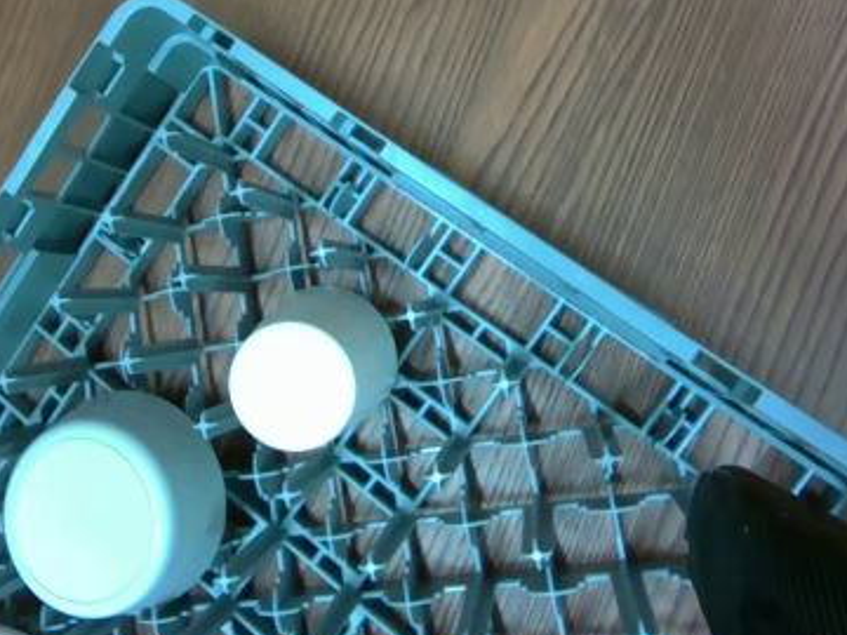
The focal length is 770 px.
<question>Is the white cup located at x=318, y=358 positioned less than 15 cm from the arm's fingertips? True or false?</question>
<answer>false</answer>
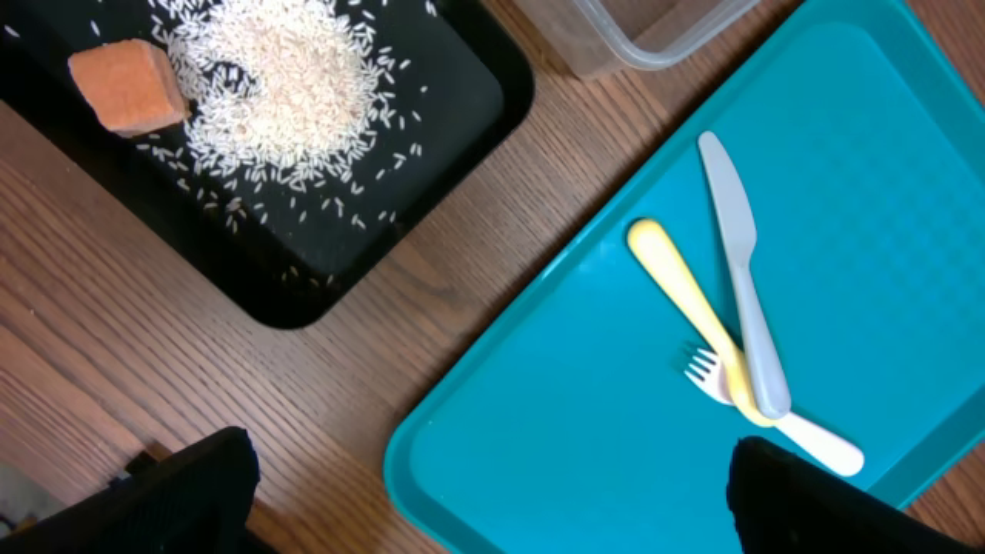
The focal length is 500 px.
<question>Is the knife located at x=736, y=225 positioned less than 13 cm from the arm's fingertips? True or false?</question>
<answer>false</answer>
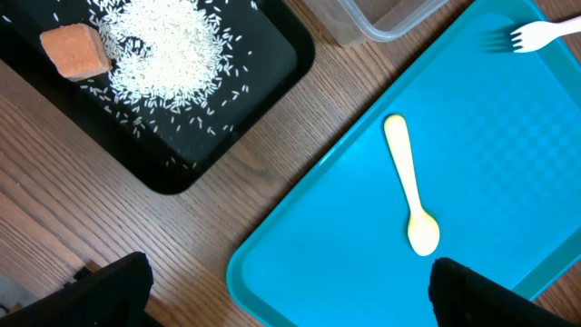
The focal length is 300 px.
<question>Is the black tray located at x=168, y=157 positioned less than 41 cm from the arm's fingertips? True or false?</question>
<answer>true</answer>
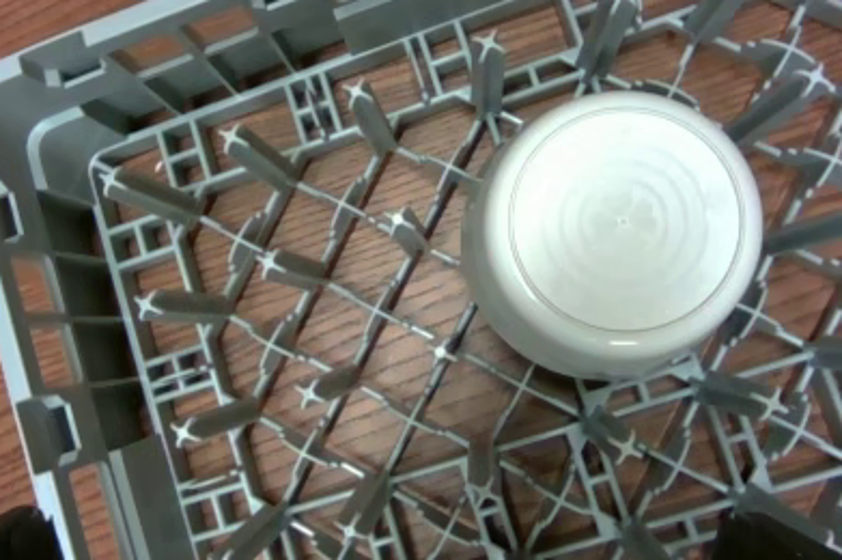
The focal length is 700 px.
<question>Is the grey rack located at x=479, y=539 positioned less than 10 cm from the arm's fingertips? True or false?</question>
<answer>false</answer>
